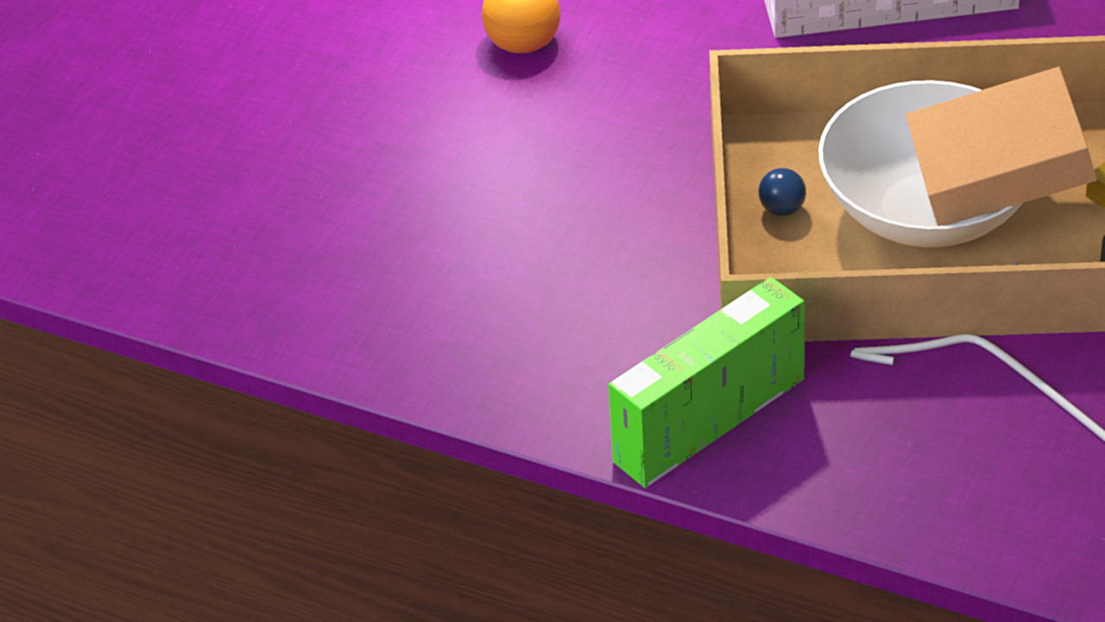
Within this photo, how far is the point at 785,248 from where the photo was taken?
100.67 inches

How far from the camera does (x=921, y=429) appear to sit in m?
2.40

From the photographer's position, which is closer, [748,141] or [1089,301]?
[1089,301]

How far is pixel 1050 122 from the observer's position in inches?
97.89

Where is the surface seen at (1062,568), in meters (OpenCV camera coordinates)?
(0.401, 0.202, 2.287)

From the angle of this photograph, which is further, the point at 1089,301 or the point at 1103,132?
the point at 1103,132

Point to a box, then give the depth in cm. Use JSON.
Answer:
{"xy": [1000, 147], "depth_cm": 248.4}

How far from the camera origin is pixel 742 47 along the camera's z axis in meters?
2.76

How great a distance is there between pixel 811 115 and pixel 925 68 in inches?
4.44

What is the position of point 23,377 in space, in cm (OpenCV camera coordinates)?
(-63.9, 8.1, 351.9)

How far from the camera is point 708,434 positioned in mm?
2390

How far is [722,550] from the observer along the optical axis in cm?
326.5

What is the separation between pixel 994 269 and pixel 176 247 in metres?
0.73

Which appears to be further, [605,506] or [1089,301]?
[605,506]

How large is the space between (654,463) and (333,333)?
33.1 centimetres

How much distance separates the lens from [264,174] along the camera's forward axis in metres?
2.67

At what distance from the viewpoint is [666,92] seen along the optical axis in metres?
2.72

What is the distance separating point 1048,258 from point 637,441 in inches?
17.22
